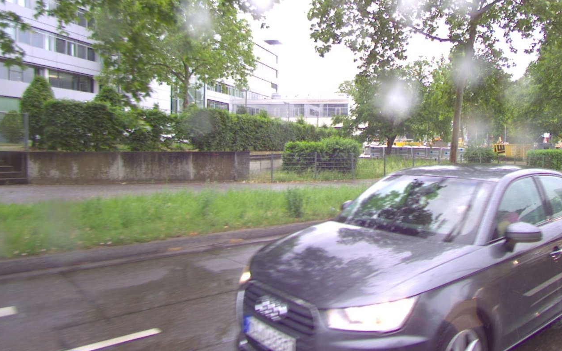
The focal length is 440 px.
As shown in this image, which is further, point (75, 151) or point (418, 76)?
point (418, 76)

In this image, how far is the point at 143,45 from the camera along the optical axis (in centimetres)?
943

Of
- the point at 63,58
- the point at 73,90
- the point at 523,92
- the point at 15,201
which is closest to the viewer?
the point at 15,201

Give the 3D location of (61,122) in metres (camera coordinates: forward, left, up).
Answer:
(16.24, 7.63, 1.82)

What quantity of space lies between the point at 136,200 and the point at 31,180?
6.31m

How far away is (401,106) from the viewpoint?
33.9m

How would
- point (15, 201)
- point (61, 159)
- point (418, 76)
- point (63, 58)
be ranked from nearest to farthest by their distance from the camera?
point (15, 201)
point (61, 159)
point (418, 76)
point (63, 58)

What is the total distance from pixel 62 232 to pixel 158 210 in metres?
2.36

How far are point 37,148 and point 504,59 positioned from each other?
18.3 m

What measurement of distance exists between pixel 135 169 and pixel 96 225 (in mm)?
9977

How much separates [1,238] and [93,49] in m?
4.50

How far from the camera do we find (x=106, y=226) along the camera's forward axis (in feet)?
26.6

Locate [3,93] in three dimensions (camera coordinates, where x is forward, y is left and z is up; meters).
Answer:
(38.72, 22.85, 6.58)

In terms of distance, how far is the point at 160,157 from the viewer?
716 inches

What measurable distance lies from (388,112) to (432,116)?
3.67m

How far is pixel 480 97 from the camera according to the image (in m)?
16.8

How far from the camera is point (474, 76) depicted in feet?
57.6

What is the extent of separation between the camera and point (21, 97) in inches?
660

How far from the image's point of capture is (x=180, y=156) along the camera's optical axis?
735 inches

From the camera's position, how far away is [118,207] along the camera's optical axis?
1028 centimetres

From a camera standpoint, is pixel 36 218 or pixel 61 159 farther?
pixel 61 159

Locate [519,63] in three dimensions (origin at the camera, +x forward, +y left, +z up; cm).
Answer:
(1674, -961, 433)

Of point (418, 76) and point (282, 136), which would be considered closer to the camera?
point (282, 136)
